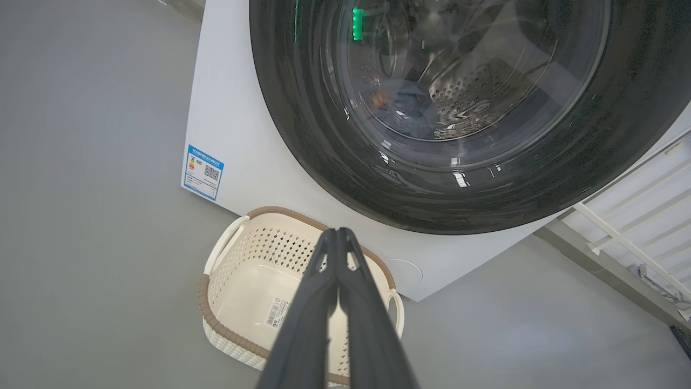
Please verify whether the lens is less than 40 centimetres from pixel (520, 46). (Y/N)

Y.

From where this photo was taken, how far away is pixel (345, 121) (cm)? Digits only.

35.9

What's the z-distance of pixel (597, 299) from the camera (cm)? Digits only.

110.1

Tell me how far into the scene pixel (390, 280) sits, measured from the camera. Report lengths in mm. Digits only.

456

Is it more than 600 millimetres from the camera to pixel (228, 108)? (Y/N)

N.

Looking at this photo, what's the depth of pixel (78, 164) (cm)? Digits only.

46.5

